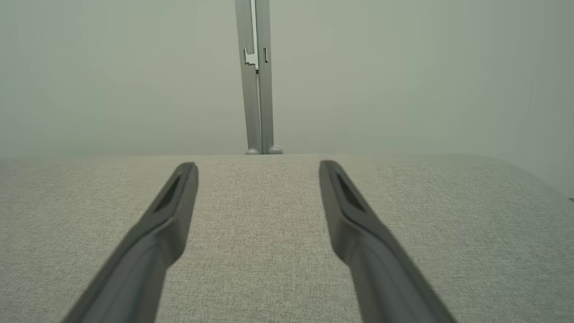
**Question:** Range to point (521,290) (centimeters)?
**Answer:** Close to 27.8cm.

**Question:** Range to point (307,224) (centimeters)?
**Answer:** Close to 33.3cm.

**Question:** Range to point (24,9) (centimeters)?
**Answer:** Close to 59.6cm.

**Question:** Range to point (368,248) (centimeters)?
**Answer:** Close to 8.0cm.

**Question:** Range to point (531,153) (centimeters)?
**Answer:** Close to 81.6cm.

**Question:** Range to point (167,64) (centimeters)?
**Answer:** Close to 67.5cm.

